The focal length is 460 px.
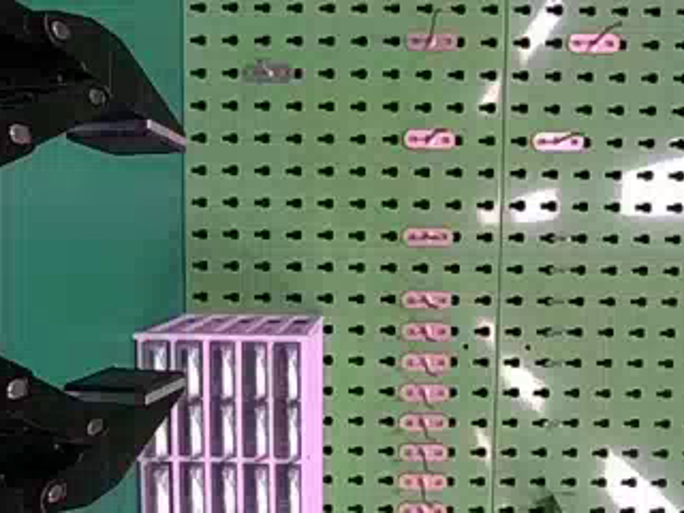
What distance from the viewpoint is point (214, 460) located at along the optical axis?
61.1cm

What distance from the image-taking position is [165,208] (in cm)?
69.6

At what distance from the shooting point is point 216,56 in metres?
0.734

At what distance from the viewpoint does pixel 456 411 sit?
0.733 m

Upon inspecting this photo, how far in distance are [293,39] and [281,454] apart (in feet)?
2.029

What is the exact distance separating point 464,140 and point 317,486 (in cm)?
57.7

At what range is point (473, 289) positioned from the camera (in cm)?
71.9

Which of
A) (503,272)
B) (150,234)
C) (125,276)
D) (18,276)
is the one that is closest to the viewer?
(18,276)

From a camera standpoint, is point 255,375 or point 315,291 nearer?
point 255,375

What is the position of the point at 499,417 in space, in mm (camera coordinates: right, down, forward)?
(256, 262, 726)

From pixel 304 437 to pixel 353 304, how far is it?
21.8cm

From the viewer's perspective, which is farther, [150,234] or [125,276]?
[150,234]

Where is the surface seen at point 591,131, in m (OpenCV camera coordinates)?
(0.388, -0.195, 0.687)

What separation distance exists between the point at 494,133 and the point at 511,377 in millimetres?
389

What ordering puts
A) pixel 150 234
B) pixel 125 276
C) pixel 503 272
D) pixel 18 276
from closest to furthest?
pixel 18 276 → pixel 125 276 → pixel 150 234 → pixel 503 272

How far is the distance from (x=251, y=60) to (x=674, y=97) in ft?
2.168

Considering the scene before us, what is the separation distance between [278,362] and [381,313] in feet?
0.666

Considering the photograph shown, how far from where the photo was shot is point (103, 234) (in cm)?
54.8

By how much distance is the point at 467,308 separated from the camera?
72.1cm

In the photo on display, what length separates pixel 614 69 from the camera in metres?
0.677

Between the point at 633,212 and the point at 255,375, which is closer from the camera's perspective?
the point at 255,375

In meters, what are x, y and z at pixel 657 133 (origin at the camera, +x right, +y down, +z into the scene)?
(0.492, -0.192, 0.677)

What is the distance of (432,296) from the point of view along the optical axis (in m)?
0.725
